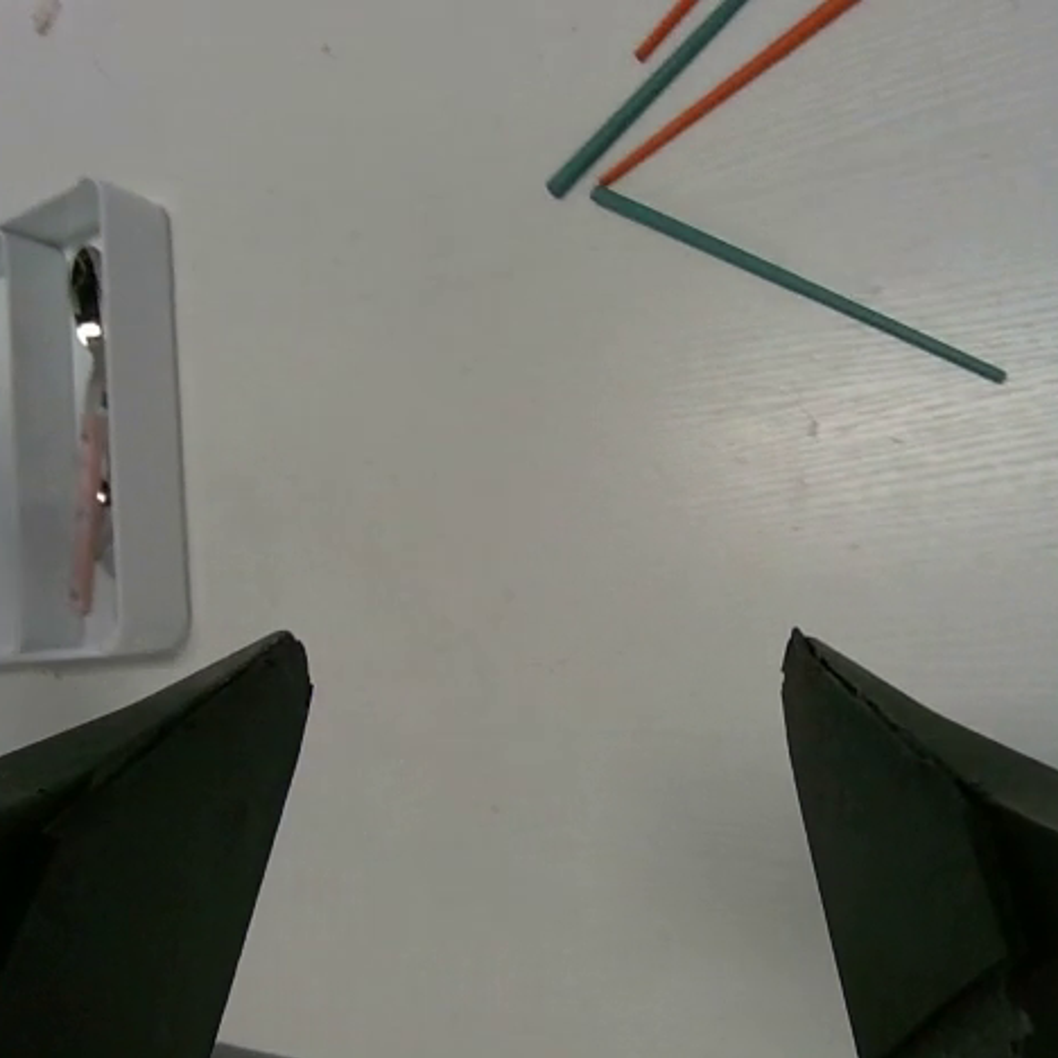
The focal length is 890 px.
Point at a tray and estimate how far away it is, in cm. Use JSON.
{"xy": [163, 408], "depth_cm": 50.2}
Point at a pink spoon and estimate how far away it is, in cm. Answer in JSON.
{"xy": [91, 487], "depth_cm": 51.1}
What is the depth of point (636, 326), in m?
0.378
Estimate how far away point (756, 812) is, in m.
0.350
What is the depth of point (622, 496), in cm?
38.0
